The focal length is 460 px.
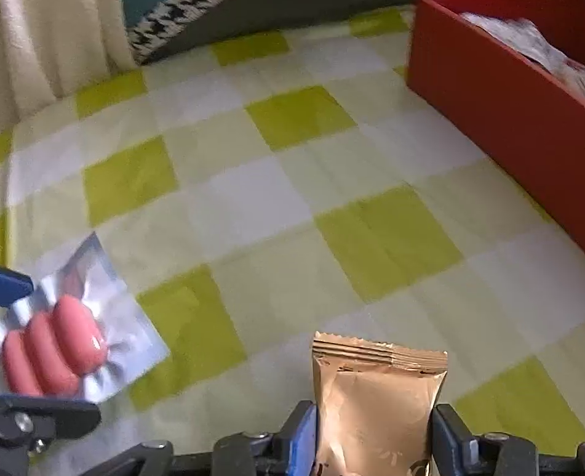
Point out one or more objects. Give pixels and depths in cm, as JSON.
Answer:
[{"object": "silver sausage pack", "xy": [61, 345], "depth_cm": 16.8}, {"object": "gold snack packet", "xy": [374, 433], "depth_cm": 12.5}, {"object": "checked tablecloth", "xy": [258, 223], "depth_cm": 24.2}]

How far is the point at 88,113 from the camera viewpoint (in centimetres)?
31.7

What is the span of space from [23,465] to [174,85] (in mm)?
285

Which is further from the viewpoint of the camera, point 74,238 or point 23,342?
point 74,238

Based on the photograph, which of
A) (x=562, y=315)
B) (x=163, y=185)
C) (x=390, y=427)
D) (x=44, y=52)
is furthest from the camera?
(x=44, y=52)

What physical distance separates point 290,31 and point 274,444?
1.145ft

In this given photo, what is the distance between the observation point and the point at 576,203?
0.687ft

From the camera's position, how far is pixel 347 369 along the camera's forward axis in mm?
137

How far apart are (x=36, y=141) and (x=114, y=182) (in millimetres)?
100

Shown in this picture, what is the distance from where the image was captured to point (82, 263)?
191 millimetres

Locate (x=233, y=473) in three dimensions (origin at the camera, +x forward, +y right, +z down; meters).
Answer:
(0.077, -0.012, 0.043)

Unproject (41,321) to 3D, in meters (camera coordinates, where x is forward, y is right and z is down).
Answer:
(0.174, -0.109, 0.031)

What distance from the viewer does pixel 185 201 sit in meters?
0.256

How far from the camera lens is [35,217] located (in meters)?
0.263

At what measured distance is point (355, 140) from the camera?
0.276 metres

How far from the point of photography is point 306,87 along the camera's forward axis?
1.030 feet

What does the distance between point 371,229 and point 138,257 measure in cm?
12.4

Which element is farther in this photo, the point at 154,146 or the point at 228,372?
the point at 154,146
